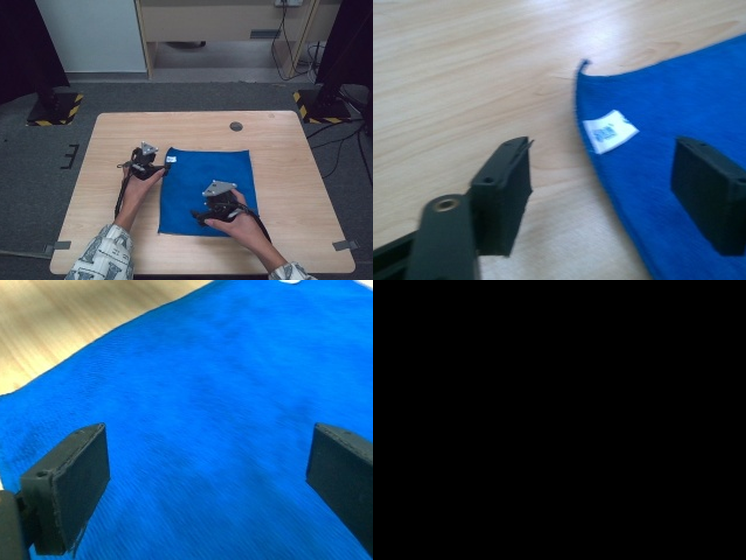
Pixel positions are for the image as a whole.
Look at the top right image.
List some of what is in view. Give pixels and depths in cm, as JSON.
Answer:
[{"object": "white tag", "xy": [610, 132], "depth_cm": 15.6}]

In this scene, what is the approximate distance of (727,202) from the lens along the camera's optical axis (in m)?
0.068

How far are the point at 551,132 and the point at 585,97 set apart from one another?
0.119 ft

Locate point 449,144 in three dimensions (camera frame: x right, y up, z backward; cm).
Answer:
(-6.7, -0.2, -15.8)

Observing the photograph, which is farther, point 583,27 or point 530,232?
point 583,27

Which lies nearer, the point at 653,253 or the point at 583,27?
the point at 653,253

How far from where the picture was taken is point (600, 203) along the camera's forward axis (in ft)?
0.440

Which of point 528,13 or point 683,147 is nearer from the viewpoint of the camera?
point 683,147

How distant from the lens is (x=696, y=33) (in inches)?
8.45

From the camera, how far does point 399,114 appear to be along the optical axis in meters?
0.172

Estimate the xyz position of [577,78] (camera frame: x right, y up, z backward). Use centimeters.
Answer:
(1.3, 4.4, -18.3)

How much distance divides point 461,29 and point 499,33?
34 mm

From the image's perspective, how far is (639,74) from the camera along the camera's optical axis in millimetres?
186

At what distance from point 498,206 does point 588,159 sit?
8.8 cm

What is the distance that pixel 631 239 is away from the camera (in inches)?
4.83

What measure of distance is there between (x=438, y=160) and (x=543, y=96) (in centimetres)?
7.7

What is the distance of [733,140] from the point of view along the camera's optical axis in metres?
0.151

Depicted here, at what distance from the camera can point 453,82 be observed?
0.187 meters
